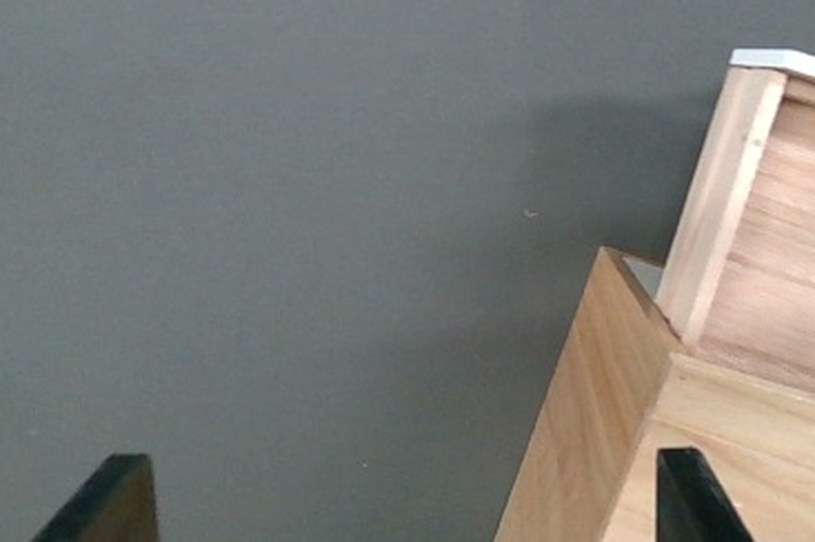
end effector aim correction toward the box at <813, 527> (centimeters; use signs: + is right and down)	(18.3, 13.1)
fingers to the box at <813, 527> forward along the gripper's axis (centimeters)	24.9
